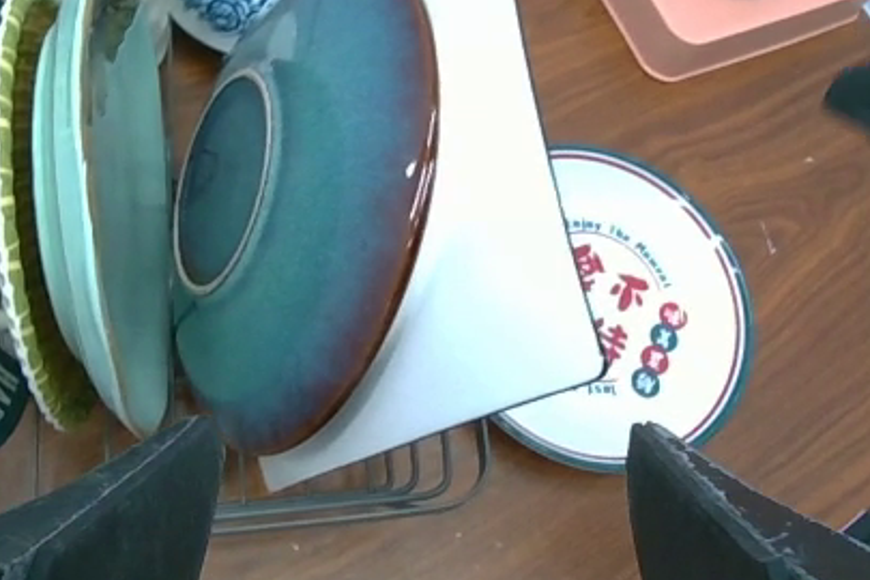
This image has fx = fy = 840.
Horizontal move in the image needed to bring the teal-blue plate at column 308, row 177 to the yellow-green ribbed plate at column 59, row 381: left.
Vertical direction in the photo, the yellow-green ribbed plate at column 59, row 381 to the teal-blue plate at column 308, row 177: up.
